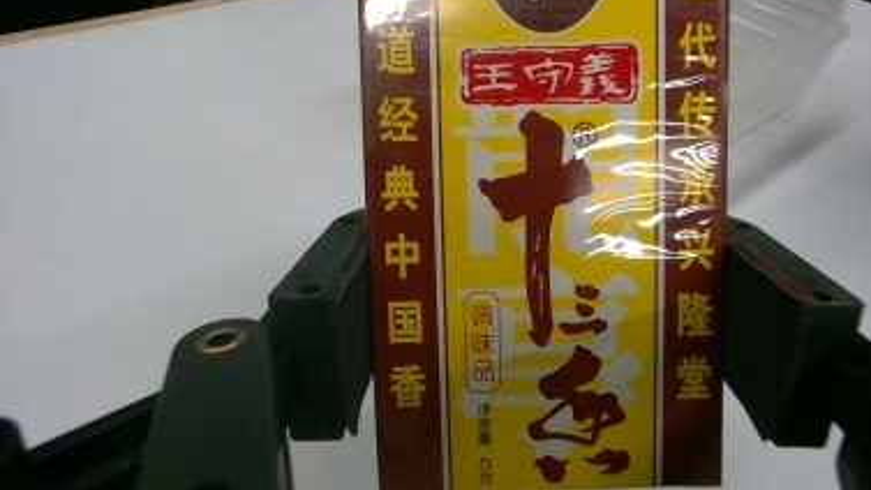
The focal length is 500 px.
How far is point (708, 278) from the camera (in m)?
0.078
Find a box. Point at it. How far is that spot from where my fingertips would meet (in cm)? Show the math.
Where the fingertips would meet: pixel (532, 248), depth ≈ 11.4 cm
Box: pixel (546, 40), depth ≈ 7.3 cm
Forward = object depth - fingertip depth = 7.3 - 11.4 = -4.1 cm
Right of the fingertips ≈ -0.1 cm
Down from the fingertips ≈ -3.3 cm
Straight-line distance = sqrt(forward^2 + right^2 + down^2) = sqrt((-4.1)^2 + (-0.1)^2 + (-3.3)^2) = 5.3 cm
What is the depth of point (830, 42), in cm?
28.3
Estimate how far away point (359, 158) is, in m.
0.268
